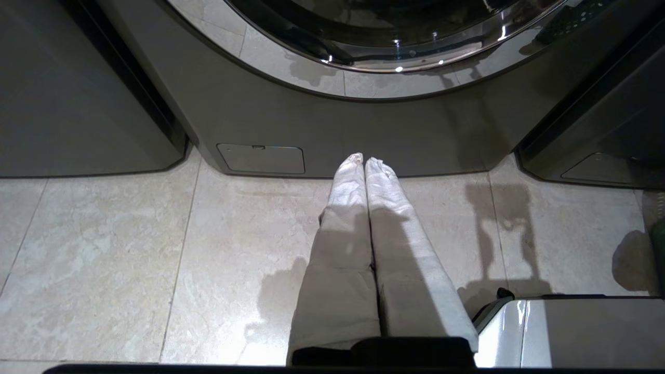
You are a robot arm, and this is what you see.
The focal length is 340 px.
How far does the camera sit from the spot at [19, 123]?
Roughly 56.8 cm.
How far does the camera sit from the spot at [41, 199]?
Roughly 74.1 cm.
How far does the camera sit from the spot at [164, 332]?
Roughly 64.4 cm.
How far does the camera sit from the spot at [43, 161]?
Roughly 68.2 cm.
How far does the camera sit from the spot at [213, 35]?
Roughly 38.8 cm.
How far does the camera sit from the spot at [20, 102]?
Roughly 52.2 cm.
